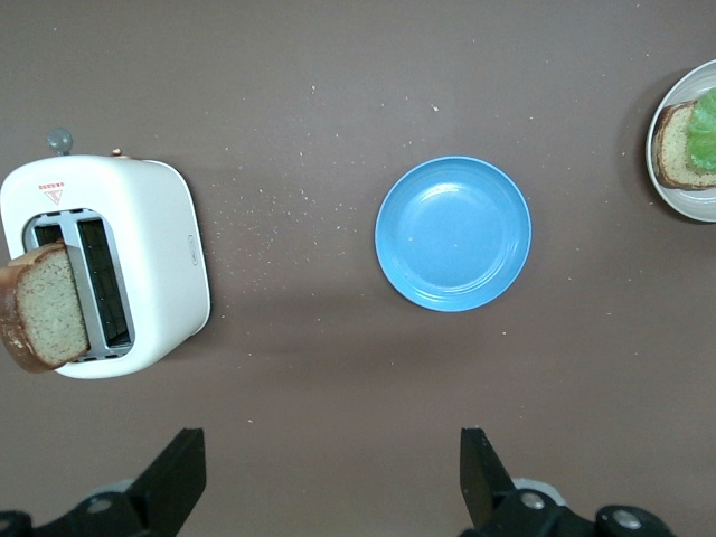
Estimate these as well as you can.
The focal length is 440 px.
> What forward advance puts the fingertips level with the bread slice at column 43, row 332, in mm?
208
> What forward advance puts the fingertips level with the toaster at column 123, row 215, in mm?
253
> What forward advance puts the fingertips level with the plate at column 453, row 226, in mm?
410
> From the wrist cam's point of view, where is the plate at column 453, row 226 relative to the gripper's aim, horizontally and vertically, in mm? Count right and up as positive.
(129, 87)
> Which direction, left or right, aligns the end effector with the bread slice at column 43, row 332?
left
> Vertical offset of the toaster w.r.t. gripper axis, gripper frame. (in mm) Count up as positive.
95
